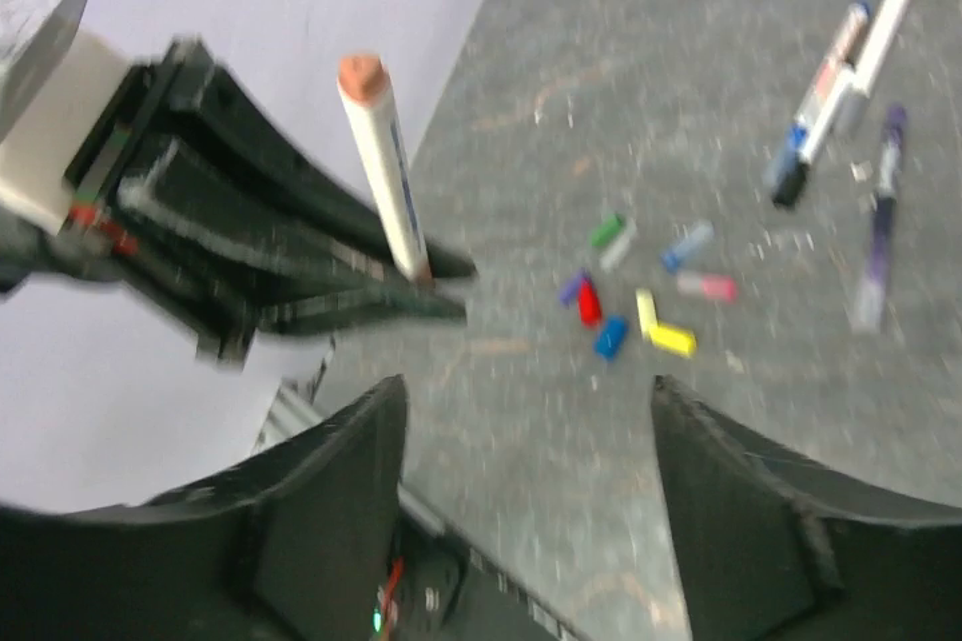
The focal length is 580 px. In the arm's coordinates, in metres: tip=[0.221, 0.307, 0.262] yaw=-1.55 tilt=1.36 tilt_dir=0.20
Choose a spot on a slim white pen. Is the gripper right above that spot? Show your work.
Slim white pen: pixel (362, 76)
Where the gripper would land: (809, 486)
Error right in the picture ≈ -0.005 m
Error up in the picture ≈ 0.064 m
Picture right, in the arm's axes = (cos(yaw), sin(yaw)) = (cos(-1.55), sin(-1.55)) = (0.021, -1.000)
Picture up, in the arm's axes = (-sin(yaw), cos(yaw)) = (1.000, 0.021)
Move = error right × picture right + error up × picture up = -0.005 × (0.021, -1.000) + 0.064 × (1.000, 0.021) = (0.064, 0.006) m
New position = tip + move = (0.221, 0.307) + (0.064, 0.006) = (0.285, 0.313) m
Distance to move = √(0.064² + 0.006²) = 0.064 m
Lined up (within 0.02 m)? 0.064 ≥ 0.02, so no
